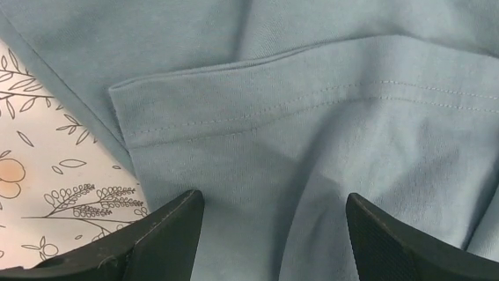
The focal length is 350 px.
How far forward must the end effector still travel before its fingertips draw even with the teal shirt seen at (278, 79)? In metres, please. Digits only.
0.040
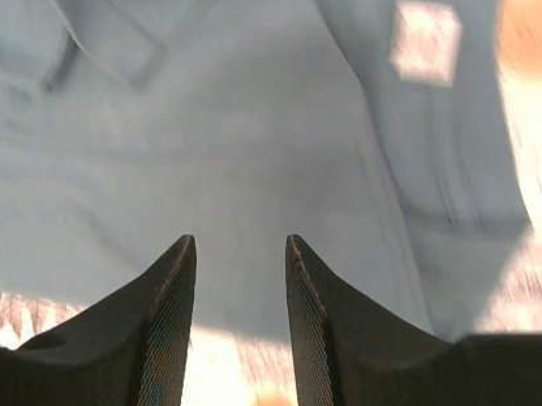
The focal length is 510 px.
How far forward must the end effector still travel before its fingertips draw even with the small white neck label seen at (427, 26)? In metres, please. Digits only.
0.098
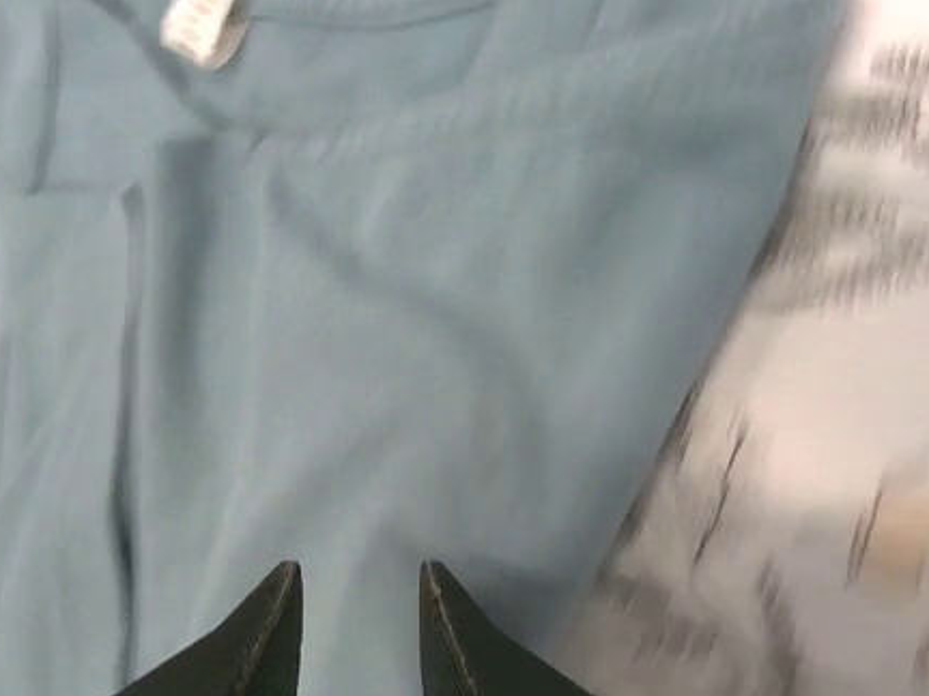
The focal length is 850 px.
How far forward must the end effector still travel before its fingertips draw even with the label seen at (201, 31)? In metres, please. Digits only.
0.135
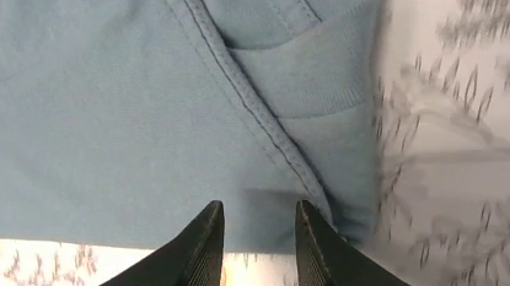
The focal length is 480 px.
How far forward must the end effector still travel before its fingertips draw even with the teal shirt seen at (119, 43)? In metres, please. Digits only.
0.064
